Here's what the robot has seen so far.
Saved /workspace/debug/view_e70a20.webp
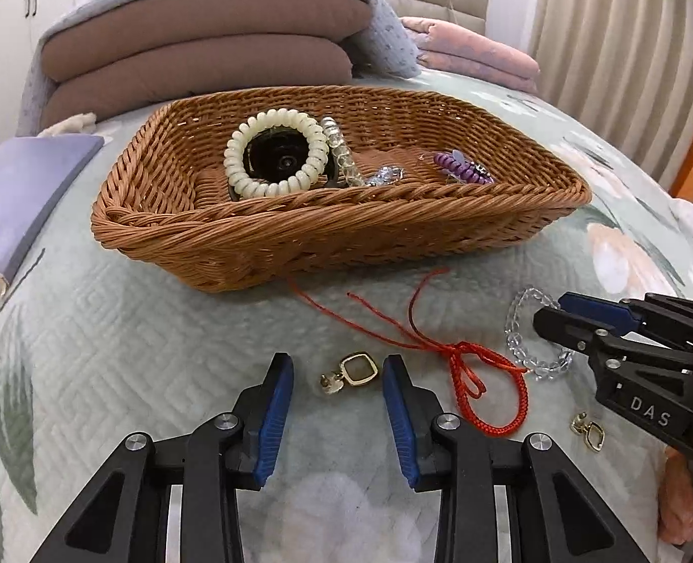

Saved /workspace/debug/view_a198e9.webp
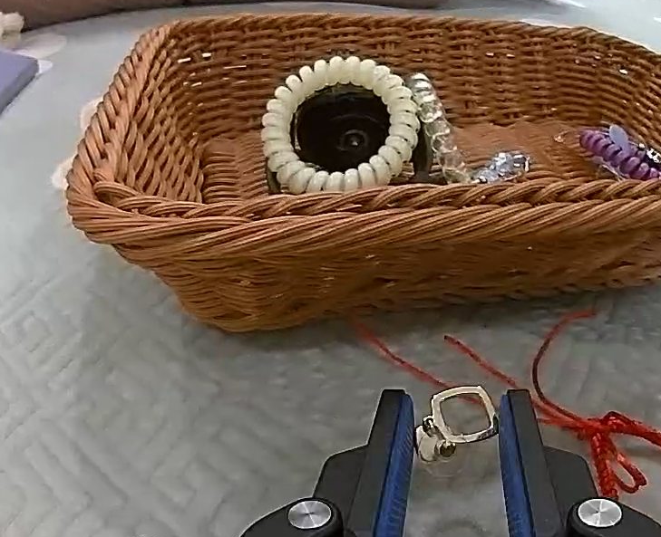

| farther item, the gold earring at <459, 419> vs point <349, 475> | gold earring at <459, 419> |
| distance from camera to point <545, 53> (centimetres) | 29.7 |
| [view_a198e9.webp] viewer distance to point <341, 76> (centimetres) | 19.2 |
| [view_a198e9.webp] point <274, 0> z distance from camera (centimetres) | 55.4 |
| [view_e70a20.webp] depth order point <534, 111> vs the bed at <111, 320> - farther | point <534, 111> |
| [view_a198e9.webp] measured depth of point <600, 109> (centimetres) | 30.5 |
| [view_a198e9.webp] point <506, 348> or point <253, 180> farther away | point <253, 180> |
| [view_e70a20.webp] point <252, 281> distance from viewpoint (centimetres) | 14.5 |
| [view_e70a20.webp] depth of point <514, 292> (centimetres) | 17.4 |
